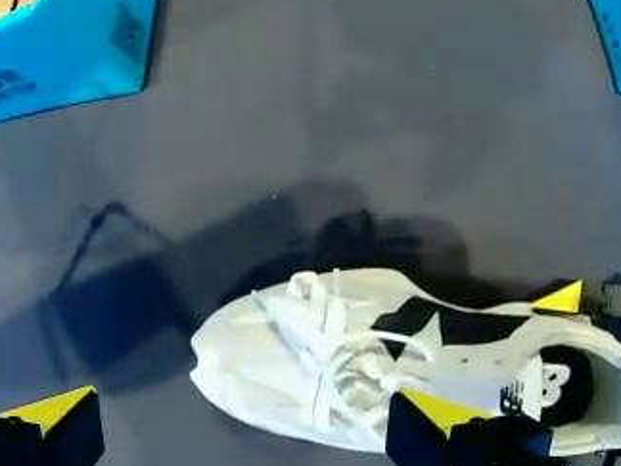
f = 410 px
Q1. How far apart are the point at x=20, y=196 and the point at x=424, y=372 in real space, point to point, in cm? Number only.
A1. 37.9

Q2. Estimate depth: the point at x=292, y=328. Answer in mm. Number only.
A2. 213

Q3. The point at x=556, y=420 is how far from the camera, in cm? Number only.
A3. 21.2

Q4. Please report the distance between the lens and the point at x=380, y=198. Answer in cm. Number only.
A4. 27.9

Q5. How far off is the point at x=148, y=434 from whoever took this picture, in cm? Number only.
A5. 28.9

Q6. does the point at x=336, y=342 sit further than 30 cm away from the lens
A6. No.

